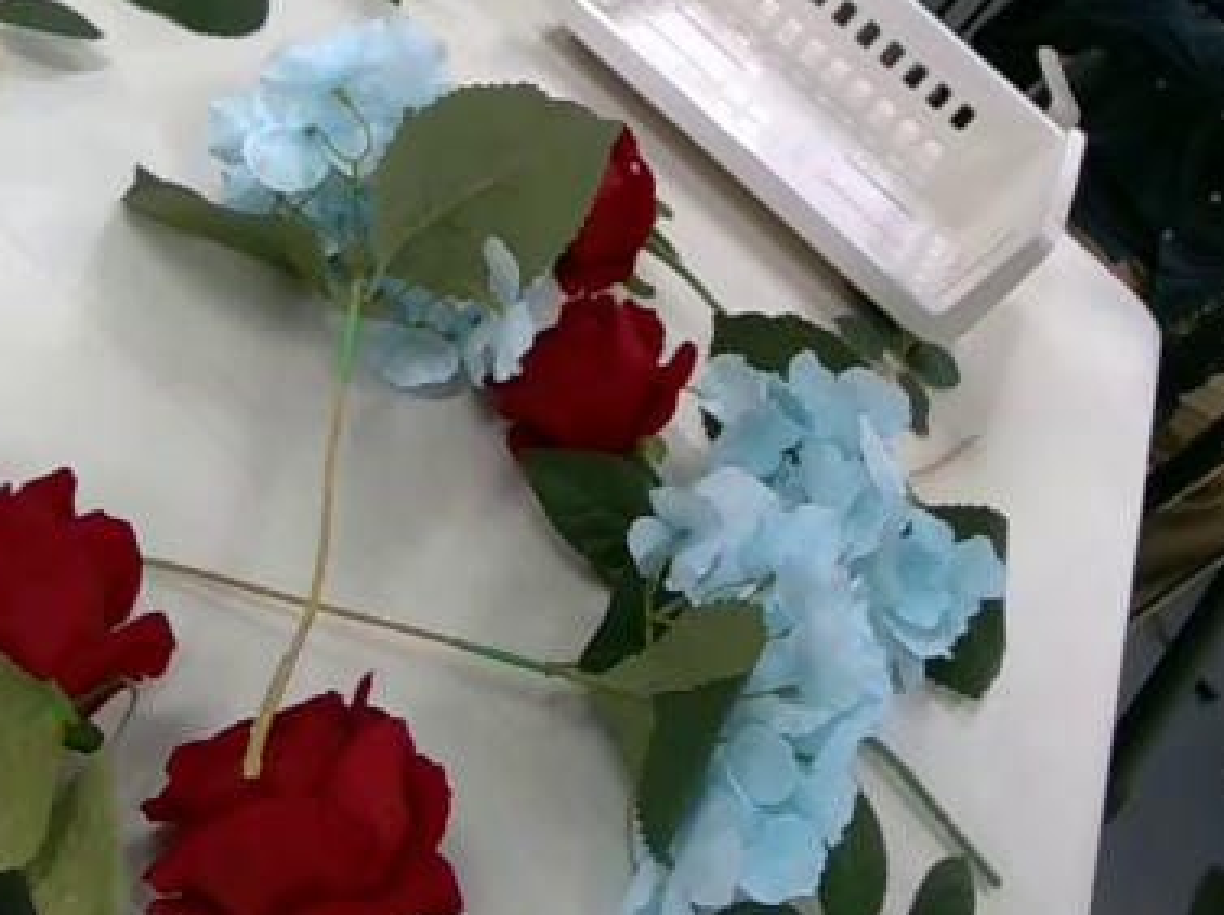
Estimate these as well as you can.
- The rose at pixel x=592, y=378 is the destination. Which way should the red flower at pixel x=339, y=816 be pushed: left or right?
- Right
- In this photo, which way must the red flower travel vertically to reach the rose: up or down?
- Up
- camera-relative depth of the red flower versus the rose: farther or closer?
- Closer
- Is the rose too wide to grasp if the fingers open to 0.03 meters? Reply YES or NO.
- YES
